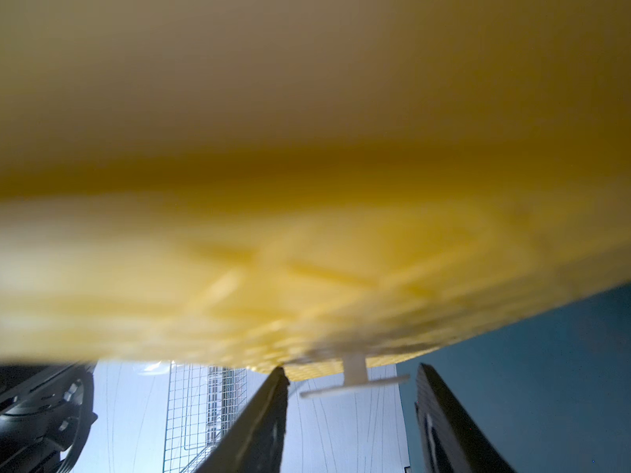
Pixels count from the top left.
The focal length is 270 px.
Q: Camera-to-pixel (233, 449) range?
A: Pixel (233, 449) sits about 2.5 inches away.
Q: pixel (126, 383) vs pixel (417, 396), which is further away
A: That would be pixel (126, 383).
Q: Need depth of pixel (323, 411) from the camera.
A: Roughly 23.9 inches from the viewpoint.
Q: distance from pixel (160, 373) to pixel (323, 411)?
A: Best guess: 15.2 inches.
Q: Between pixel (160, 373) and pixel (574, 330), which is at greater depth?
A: It would be pixel (160, 373).
